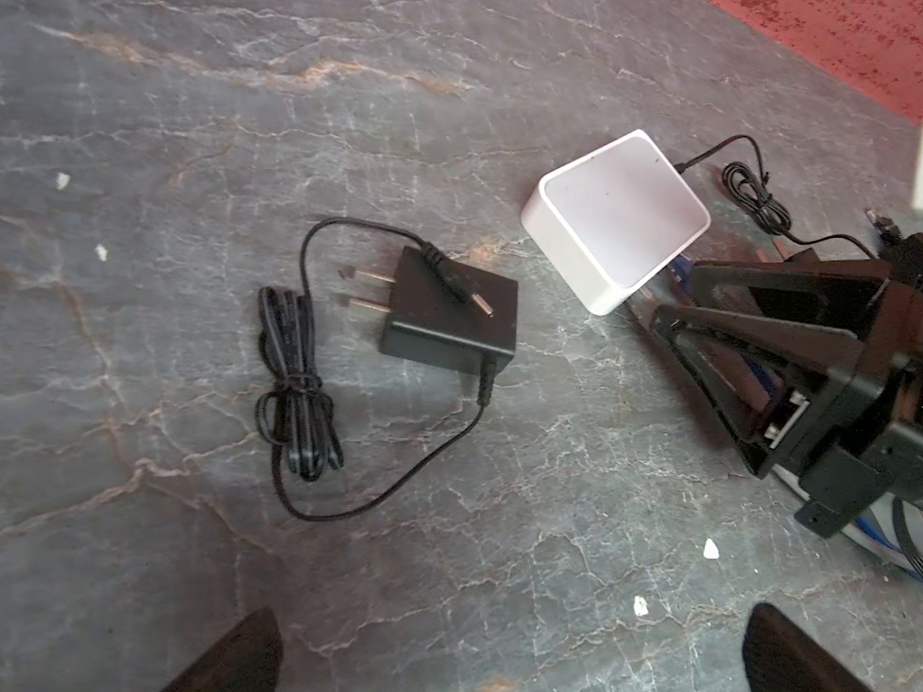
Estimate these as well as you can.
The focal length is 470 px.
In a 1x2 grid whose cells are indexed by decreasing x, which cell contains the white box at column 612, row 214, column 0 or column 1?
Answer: column 0
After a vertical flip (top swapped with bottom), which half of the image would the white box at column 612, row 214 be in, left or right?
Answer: right
